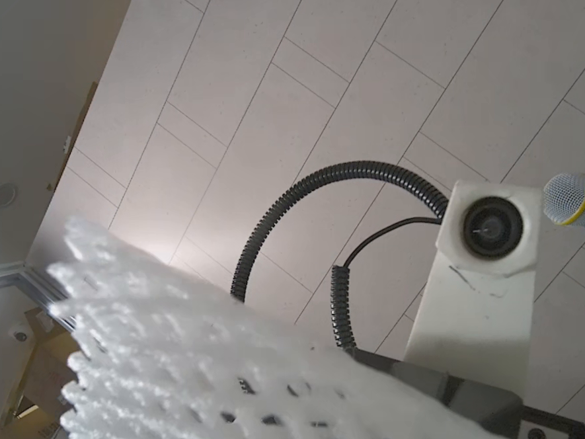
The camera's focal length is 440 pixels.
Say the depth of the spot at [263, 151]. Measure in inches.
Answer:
28.8
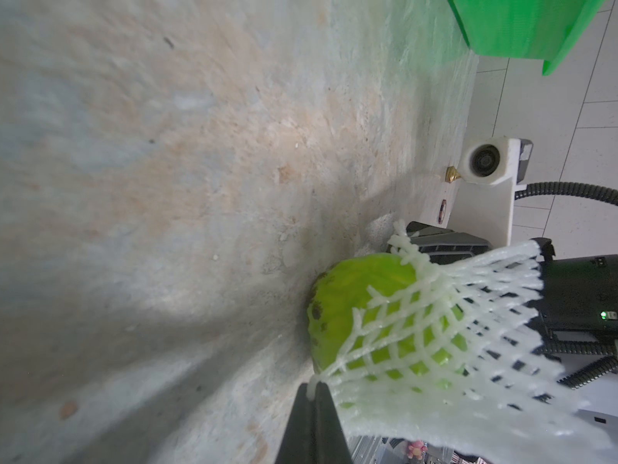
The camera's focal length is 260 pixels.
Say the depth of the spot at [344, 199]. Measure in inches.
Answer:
5.5
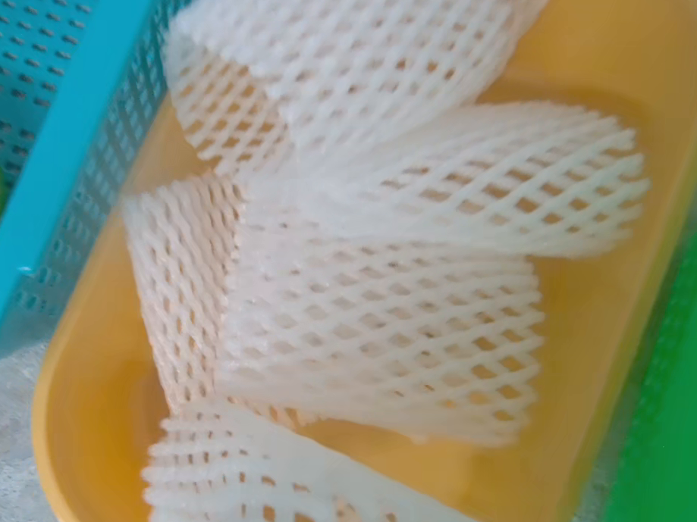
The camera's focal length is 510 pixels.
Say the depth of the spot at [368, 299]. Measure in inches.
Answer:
6.8
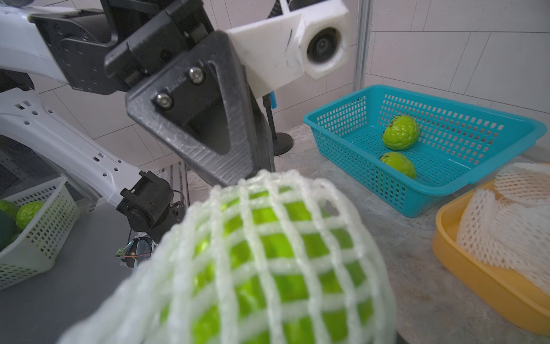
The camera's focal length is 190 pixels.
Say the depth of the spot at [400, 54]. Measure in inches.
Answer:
23.4
